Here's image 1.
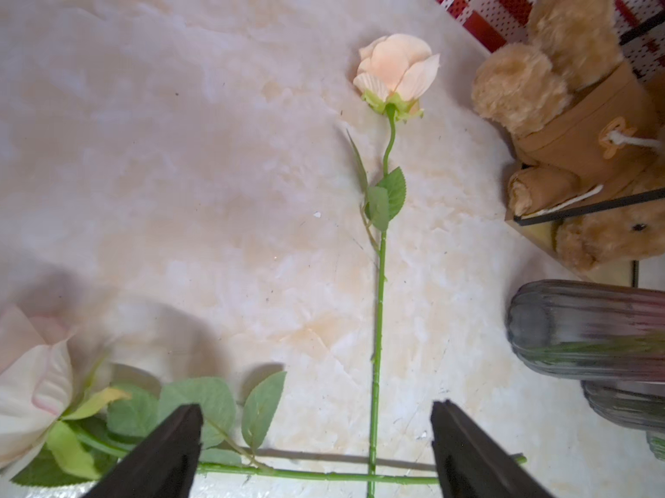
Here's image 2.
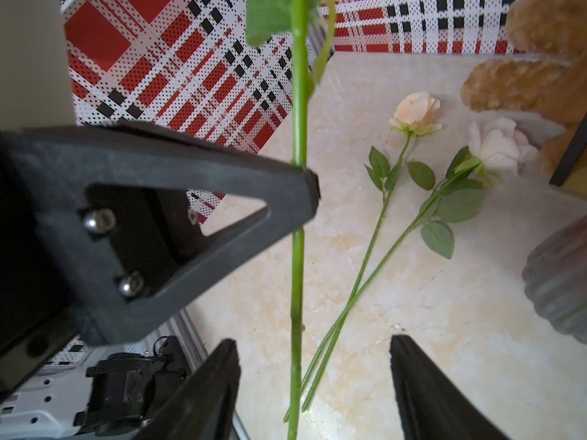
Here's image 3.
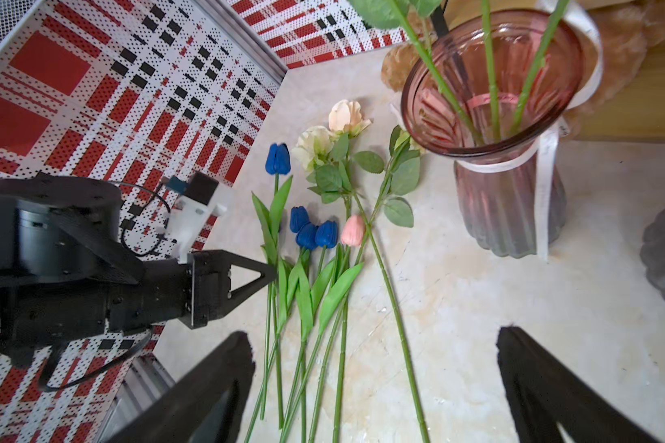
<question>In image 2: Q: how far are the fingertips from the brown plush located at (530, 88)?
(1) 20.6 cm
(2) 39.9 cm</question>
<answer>2</answer>
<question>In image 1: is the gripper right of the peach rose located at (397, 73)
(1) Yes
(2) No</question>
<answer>2</answer>
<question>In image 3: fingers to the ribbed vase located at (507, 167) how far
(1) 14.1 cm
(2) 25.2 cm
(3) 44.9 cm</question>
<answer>1</answer>
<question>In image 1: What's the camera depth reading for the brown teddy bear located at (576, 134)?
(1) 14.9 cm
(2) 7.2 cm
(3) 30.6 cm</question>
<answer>3</answer>
